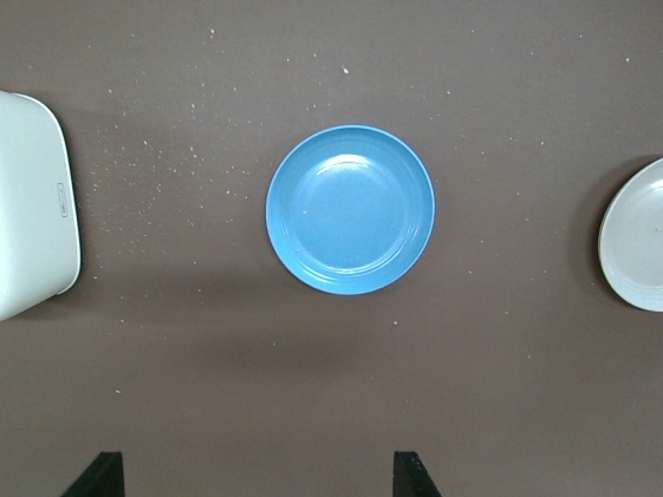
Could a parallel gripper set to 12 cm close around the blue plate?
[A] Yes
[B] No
B
